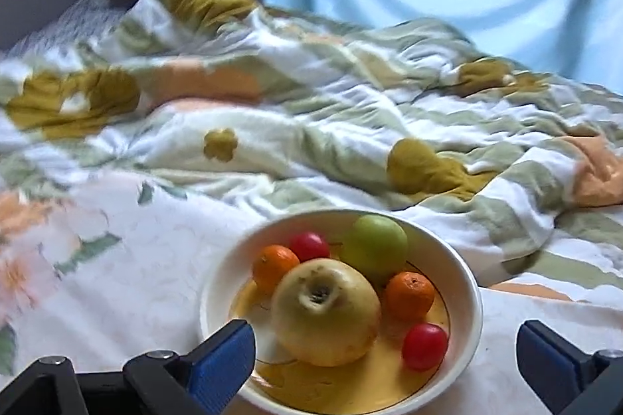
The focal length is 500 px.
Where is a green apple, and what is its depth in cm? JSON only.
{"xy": [376, 244], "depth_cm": 35.5}
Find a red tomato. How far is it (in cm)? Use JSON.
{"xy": [425, 346], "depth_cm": 31.2}
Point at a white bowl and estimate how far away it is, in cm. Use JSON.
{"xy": [436, 259], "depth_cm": 37.8}
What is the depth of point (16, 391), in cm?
6.9
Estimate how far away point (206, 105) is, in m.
0.890
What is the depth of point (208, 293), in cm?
32.6
